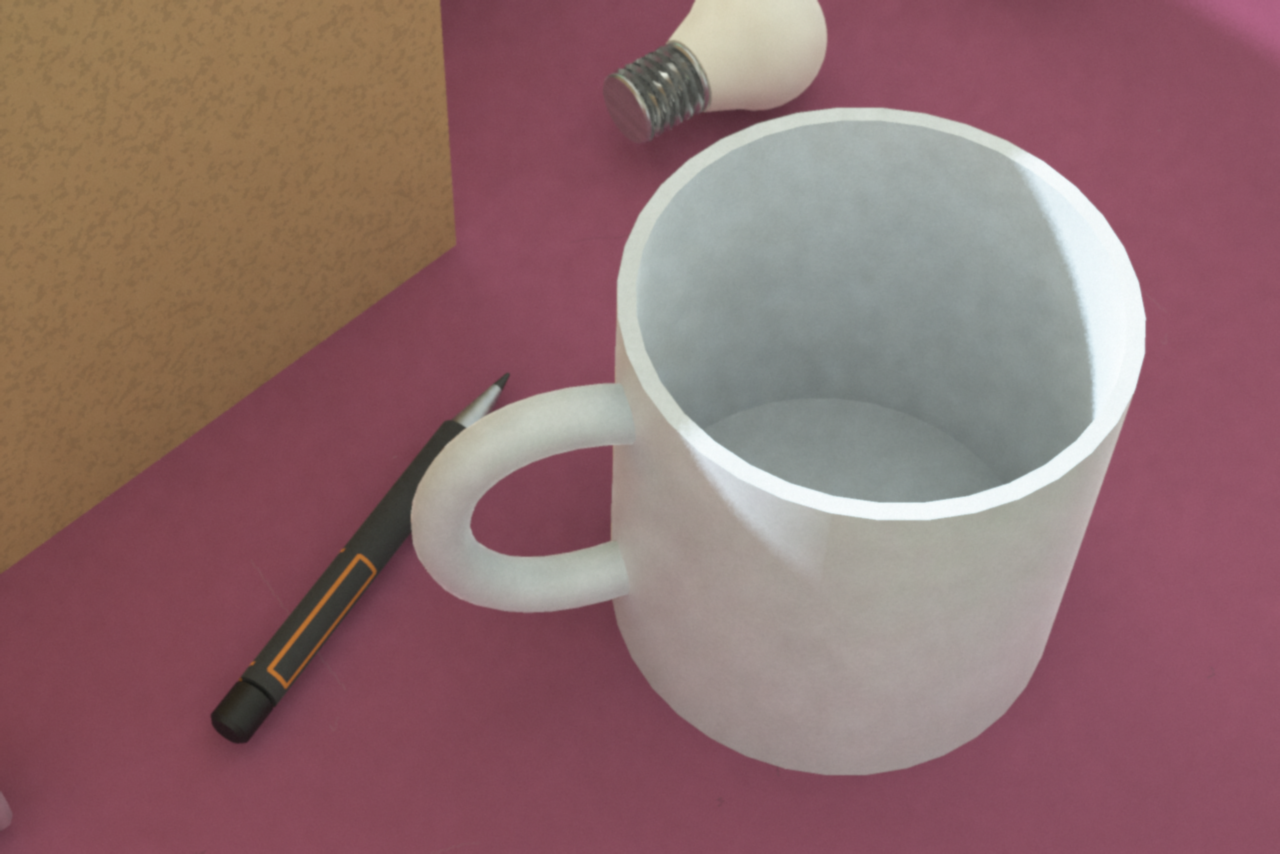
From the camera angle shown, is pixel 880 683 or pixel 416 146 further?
pixel 416 146

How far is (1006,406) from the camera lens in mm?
413

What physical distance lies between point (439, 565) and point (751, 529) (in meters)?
0.060

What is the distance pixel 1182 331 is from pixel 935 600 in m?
0.136

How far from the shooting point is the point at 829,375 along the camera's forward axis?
0.432m

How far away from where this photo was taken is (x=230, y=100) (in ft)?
1.248

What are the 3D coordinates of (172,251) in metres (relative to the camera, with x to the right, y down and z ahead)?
(-0.084, -0.032, 0.394)

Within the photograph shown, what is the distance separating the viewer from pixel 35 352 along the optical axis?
0.382m

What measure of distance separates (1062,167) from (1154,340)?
5.0 centimetres

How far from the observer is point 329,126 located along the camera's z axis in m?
0.406

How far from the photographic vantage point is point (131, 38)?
35.2cm

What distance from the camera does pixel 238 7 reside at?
1.205 ft

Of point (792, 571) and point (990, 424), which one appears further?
point (990, 424)

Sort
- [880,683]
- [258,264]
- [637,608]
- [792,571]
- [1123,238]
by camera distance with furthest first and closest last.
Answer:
[1123,238]
[258,264]
[637,608]
[880,683]
[792,571]

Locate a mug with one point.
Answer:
(842, 378)

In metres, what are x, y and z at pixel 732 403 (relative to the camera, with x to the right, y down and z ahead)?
(0.018, -0.005, 0.432)

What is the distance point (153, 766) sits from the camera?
392 mm

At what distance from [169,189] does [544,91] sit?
12.9 cm
